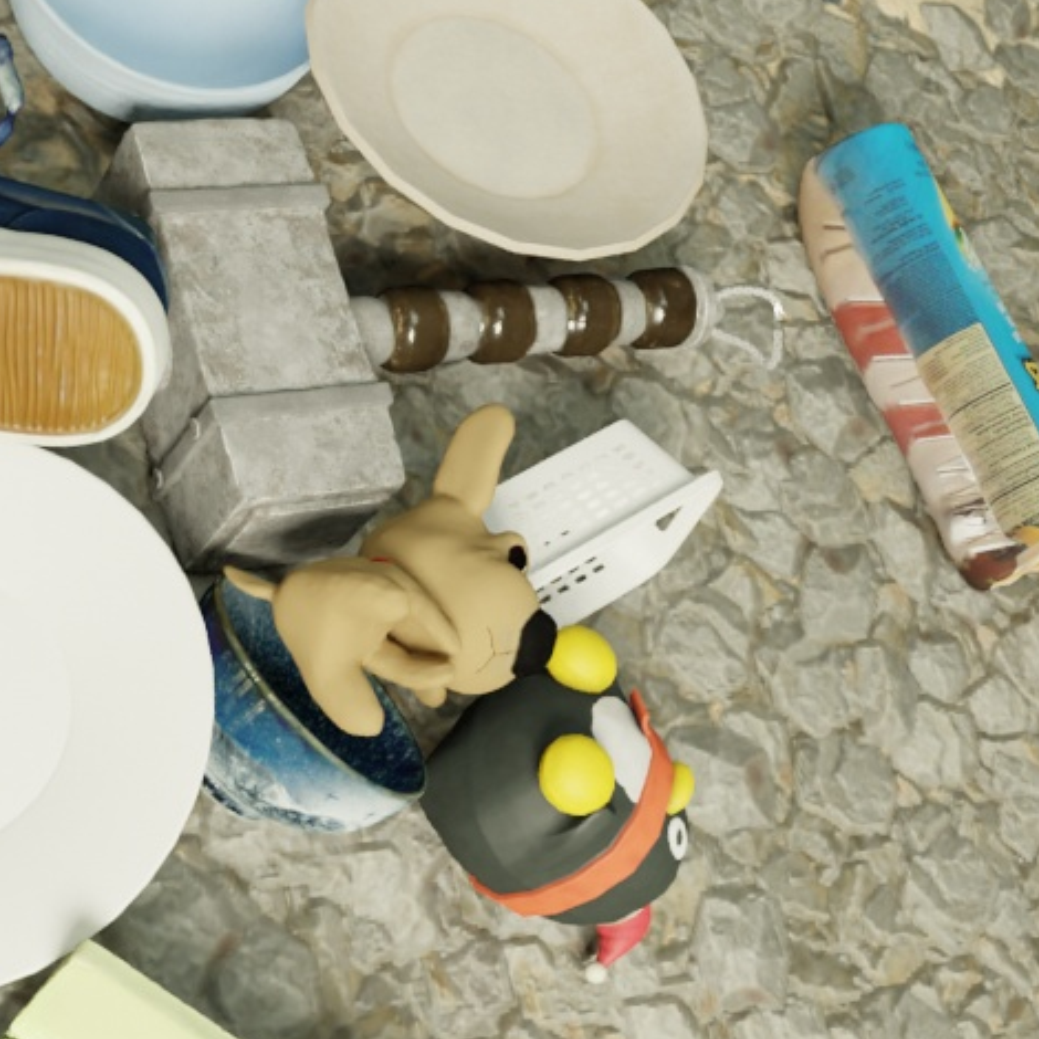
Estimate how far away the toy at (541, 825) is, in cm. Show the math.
Opposite edges: (442, 737), (647, 931)
Actual size parallel to the image plane ≈ 11.3 cm
Size in pixels = √((647 - 442)² + (931 - 737)²) = 282 px
Focal length ≈ 2030 px
Depth = focal length · actual size / size in pixels = 2030 · 11.3 / 282 = 81.3 cm
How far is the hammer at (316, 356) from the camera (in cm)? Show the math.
Opposite edges: (171, 339), (729, 339)
Actual size parallel to the image plane ≈ 24.4 cm
Size in pixels = 729 - 171 = 558 px
Depth = focal length · actual size / size in pixels = 2030 · 24.4 / 558 = 88.8 cm
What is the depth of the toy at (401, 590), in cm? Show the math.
Opposite edges: (235, 587), (510, 410)
Actual size parallel to the image plane ≈ 12.4 cm
Size in pixels = √((510 - 235)² + (587 - 410)²) = 327 px
Depth = focal length · actual size / size in pixels = 2030 · 12.4 / 327 = 77.0 cm
